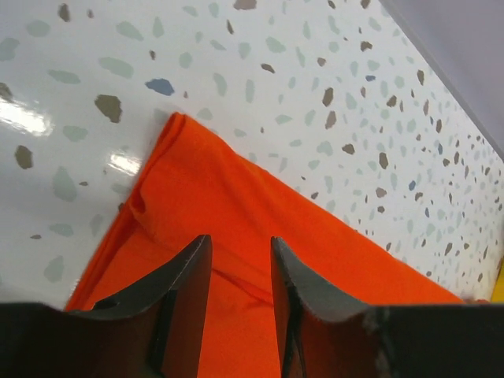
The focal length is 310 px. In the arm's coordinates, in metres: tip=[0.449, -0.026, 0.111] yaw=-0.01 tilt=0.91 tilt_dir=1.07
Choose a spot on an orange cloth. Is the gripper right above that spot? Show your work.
Orange cloth: pixel (197, 188)
Going straight down, the gripper lands at: (178, 216)
Error right in the picture ≈ 0.014 m
Error up in the picture ≈ 0.020 m
Picture right, in the arm's axes = (cos(yaw), sin(yaw)) = (cos(-0.01), sin(-0.01)) = (1.000, -0.010)
Picture up, in the arm's axes = (-sin(yaw), cos(yaw)) = (0.010, 1.000)
Move = error right × picture right + error up × picture up = 0.014 × (1.000, -0.010) + 0.020 × (0.010, 1.000) = (0.014, 0.020) m
Target = tip + move = (0.449, -0.026) + (0.014, 0.020) = (0.463, -0.006) m
Length of the move = √(0.014² + 0.020²) = 0.024 m
Lined up (within 0.02 m)? 0.024 ≥ 0.02, so no
